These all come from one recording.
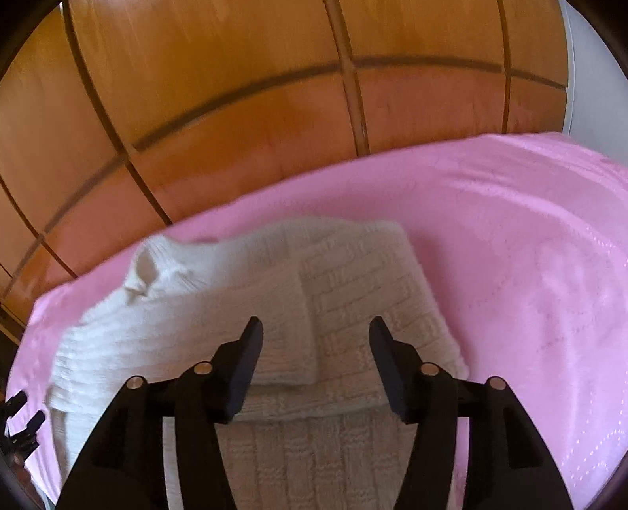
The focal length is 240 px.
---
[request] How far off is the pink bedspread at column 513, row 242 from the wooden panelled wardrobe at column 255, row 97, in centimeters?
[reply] approx 39.2 centimetres
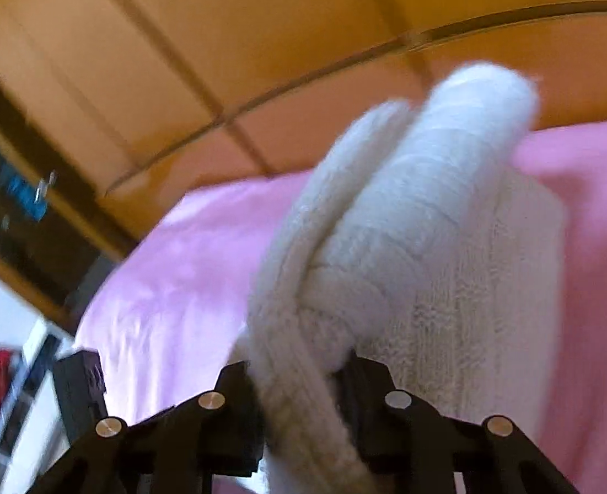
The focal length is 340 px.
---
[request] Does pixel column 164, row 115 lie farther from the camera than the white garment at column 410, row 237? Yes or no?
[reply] yes
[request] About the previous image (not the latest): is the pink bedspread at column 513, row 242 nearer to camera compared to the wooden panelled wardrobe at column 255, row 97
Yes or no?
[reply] yes
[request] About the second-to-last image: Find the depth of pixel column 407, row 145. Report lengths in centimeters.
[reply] Looks like 40.1 centimetres.
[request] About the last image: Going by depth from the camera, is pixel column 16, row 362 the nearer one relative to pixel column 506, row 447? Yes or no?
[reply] no
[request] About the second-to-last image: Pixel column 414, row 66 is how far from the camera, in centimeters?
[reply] Approximately 28.0 centimetres.
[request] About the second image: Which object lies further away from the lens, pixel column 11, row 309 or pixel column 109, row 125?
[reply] Pixel column 11, row 309, by depth.
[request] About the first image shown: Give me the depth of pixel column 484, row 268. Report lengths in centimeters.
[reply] 19.6 centimetres or so.
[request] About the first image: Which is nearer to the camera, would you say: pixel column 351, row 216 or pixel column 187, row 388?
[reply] Pixel column 187, row 388 is closer.
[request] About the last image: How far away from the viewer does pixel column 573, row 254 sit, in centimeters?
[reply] That's 25.4 centimetres.
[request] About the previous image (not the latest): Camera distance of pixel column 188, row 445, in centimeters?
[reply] Maybe 4.4 centimetres.
